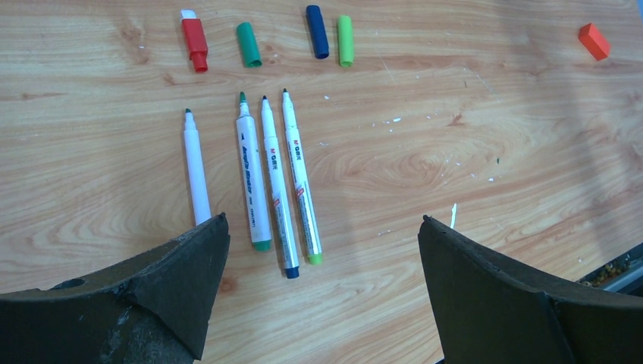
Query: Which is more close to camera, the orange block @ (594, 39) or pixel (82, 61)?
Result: pixel (82, 61)
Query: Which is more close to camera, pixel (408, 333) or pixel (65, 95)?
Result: pixel (65, 95)
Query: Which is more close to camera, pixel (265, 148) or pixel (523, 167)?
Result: pixel (265, 148)
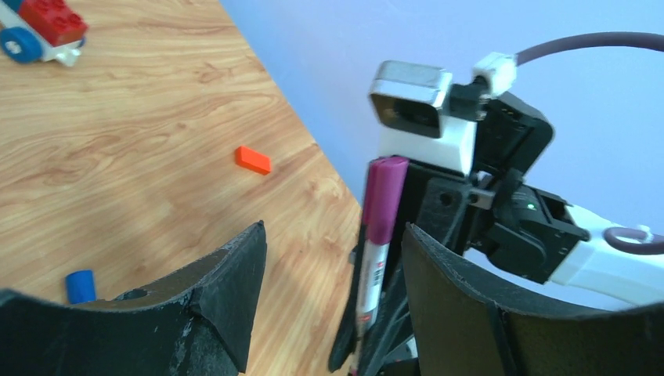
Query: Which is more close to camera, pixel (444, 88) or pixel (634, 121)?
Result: pixel (444, 88)
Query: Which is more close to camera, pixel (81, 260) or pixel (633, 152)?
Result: pixel (81, 260)
